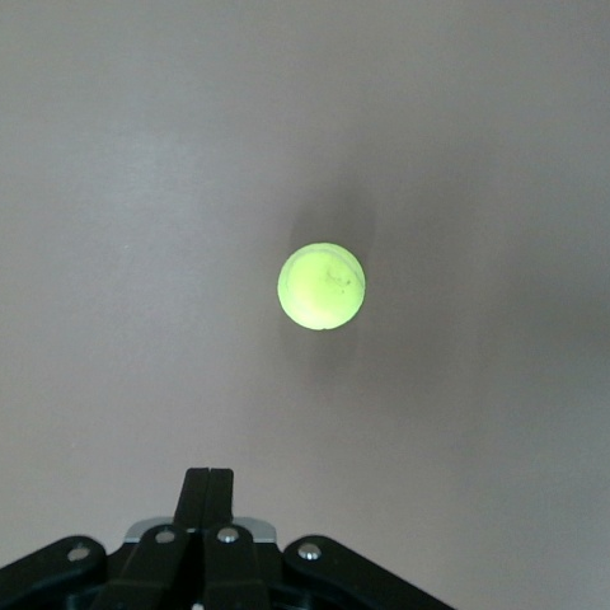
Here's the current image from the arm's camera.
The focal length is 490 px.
Teleop here, how wide is the tennis ball so I can set the jaws (inches)? Digits only.
2.4

How far does the tennis ball lie from the point of view of this shot (inches)? Digits only.
13.9

